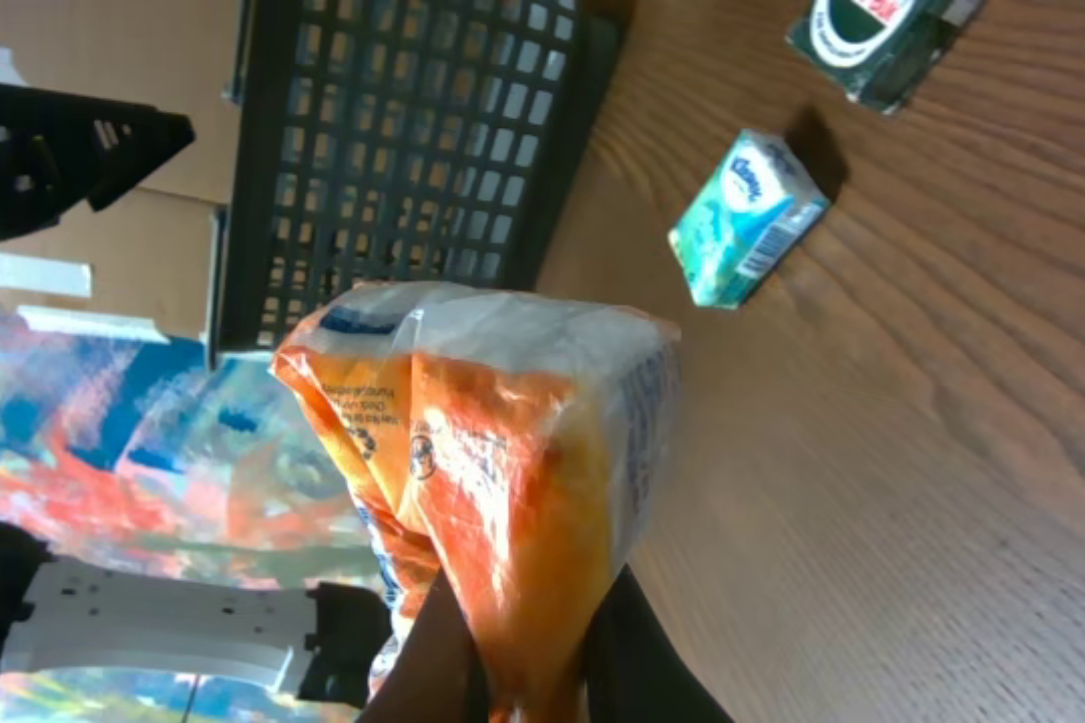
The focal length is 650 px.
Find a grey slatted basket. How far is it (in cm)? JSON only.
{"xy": [420, 101], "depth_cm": 49.5}
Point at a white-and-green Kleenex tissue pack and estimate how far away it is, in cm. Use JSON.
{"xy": [758, 203], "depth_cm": 29.4}
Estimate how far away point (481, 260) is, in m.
0.587
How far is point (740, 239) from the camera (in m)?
0.304
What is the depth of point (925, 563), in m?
0.226
